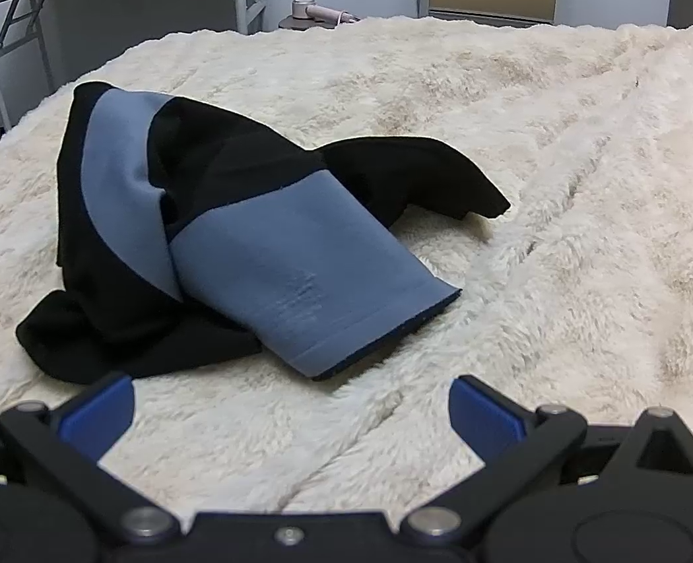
please estimate depth for pixel column 256, row 24
Answer in a sentence. Relative to the camera, pixel column 256, row 24 sits at a depth of 139.9cm.
I need to know which of pixel column 583, row 21 and pixel column 278, row 422 is farther from the camera. Answer in a sentence. From the camera's viewpoint, the farther of pixel column 583, row 21 and pixel column 278, row 422 is pixel column 583, row 21.
From pixel column 278, row 422, how far is pixel column 433, row 485? Answer in a sentence. The estimated distance from pixel column 433, row 485 to pixel column 278, row 422 is 9.2cm.
For this image, is the camera closer to pixel column 281, row 86 or not, when compared with pixel column 146, row 435? Write 1 for yes and 0 for no. 0
